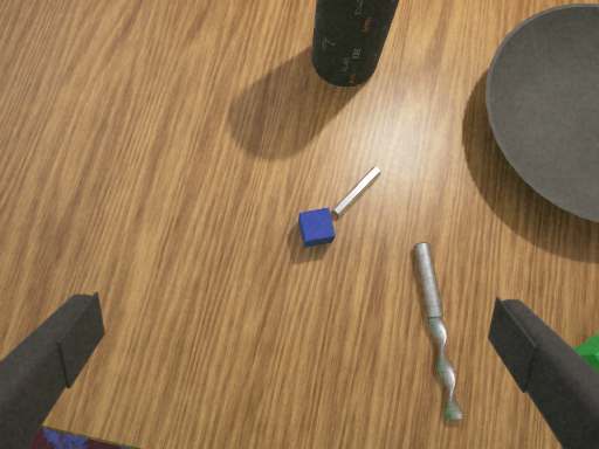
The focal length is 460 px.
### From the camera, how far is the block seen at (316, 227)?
0.314 m

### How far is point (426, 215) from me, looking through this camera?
0.341 m

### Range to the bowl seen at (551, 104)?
0.363 m

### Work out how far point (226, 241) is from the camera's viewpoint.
0.330 m

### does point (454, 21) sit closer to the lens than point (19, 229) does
No

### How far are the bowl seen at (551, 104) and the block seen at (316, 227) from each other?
0.215 m

